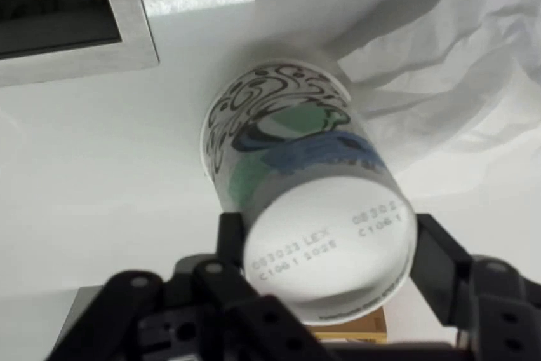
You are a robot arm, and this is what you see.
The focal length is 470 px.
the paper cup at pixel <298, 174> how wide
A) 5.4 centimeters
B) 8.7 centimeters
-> A
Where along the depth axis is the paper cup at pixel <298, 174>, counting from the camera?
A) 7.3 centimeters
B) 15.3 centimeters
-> B
